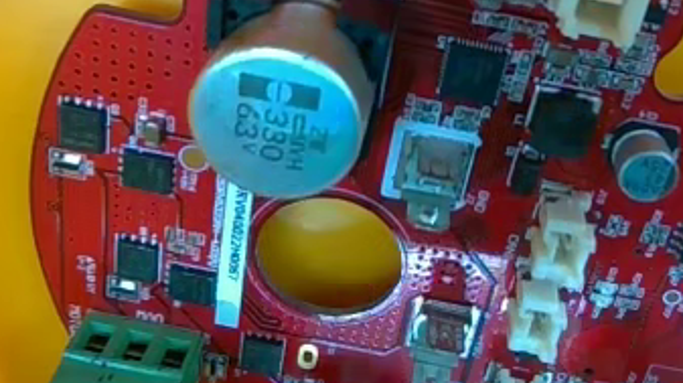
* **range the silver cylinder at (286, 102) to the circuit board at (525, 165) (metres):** 0.03
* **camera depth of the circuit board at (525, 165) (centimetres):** 9
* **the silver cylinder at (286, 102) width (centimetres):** 2
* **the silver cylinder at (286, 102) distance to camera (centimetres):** 8
